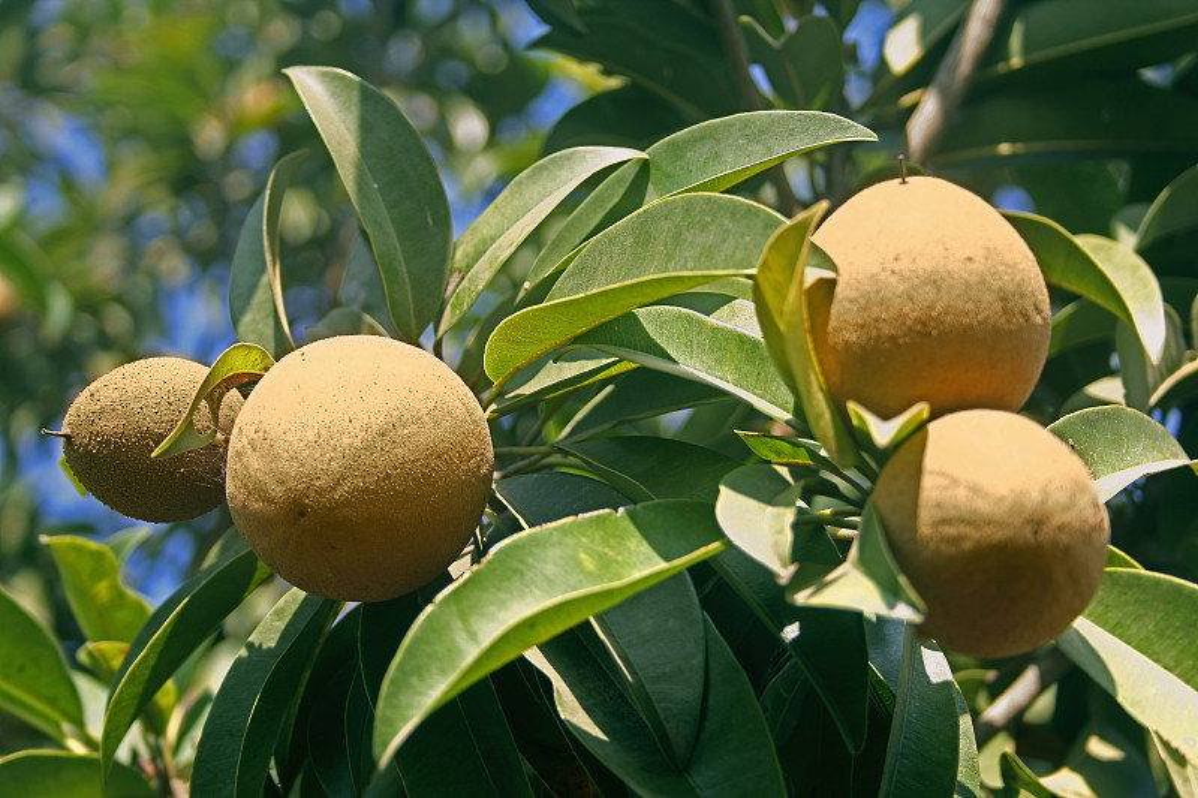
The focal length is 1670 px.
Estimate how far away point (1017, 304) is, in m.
0.374
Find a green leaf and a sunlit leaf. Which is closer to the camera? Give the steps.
Green leaf: pixel (533, 605), depth ≈ 34.4 cm
Sunlit leaf: pixel (387, 189), depth ≈ 48.7 cm
Depths: 34.4 < 48.7
Closer to the camera: green leaf
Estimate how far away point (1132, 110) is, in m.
0.621
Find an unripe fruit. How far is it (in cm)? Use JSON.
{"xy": [358, 467], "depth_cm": 38.9}
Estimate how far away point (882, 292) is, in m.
0.369
